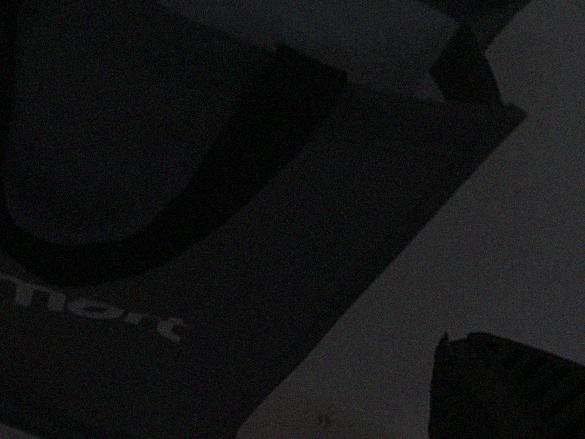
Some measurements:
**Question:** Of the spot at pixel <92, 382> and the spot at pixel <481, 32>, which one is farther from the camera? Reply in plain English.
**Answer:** My answer is the spot at pixel <92, 382>.

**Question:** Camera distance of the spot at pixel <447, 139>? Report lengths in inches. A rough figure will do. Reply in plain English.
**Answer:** Maybe 12 inches.

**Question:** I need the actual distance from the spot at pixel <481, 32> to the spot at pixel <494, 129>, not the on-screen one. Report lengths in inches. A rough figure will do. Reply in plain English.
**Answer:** About 5 inches, straight-line.

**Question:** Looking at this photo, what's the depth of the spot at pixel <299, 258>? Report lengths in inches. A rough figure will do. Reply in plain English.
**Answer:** Roughly 14 inches.

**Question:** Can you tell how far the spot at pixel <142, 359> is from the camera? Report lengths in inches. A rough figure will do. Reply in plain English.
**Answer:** It's roughly 17 inches from the lens.

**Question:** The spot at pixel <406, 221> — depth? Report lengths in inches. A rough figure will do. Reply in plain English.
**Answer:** I'd say 13 inches.

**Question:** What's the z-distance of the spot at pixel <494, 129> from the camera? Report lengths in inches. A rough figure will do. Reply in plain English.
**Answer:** The depth is 12 inches.

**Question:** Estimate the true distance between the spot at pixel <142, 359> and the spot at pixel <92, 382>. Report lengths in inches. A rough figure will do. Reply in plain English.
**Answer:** Roughly 2 inches.

